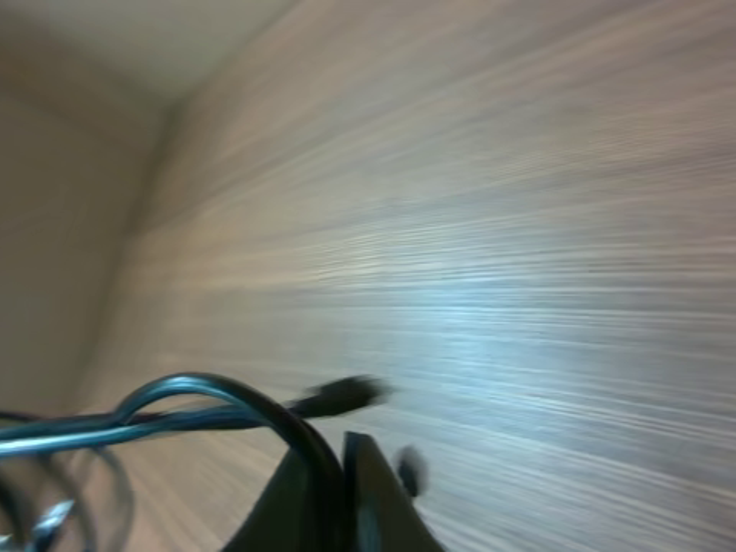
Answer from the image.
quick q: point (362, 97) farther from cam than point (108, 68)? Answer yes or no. no
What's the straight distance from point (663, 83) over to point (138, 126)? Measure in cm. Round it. ~85 centimeters
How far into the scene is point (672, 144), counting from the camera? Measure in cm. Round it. ~24 centimeters
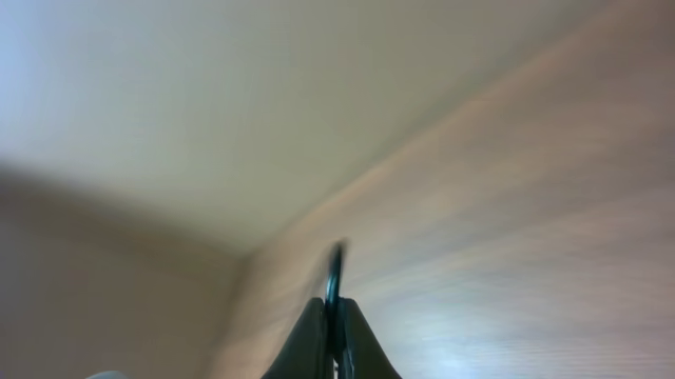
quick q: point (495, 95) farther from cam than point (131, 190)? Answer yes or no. no
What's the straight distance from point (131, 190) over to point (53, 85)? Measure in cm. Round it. ~30 centimeters
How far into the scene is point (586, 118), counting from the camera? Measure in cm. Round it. ~32 centimeters
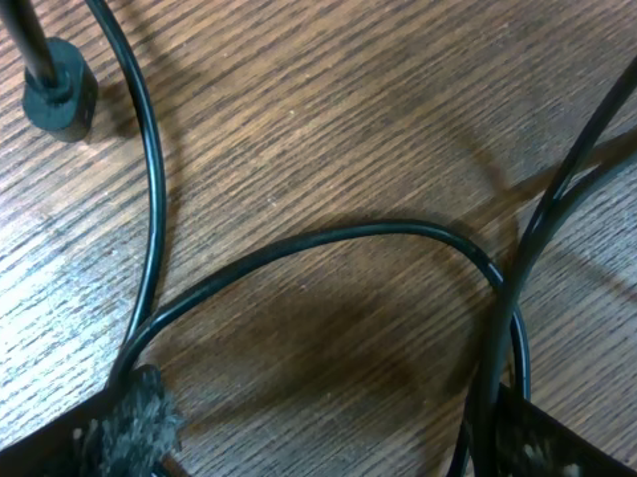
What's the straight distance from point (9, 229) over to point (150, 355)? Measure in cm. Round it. ~4 centimeters
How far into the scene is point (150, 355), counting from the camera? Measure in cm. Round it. ~10 centimeters
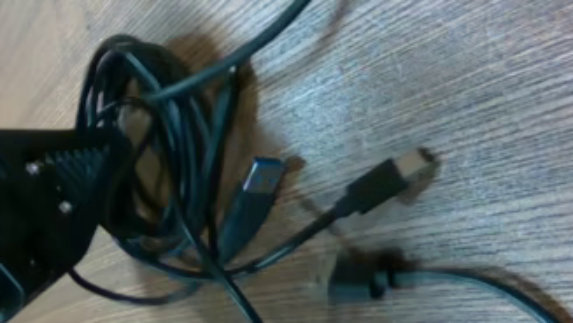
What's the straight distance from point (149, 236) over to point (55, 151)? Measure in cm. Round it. ~6 centimeters
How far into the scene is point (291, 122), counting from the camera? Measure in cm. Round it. ~20 centimeters
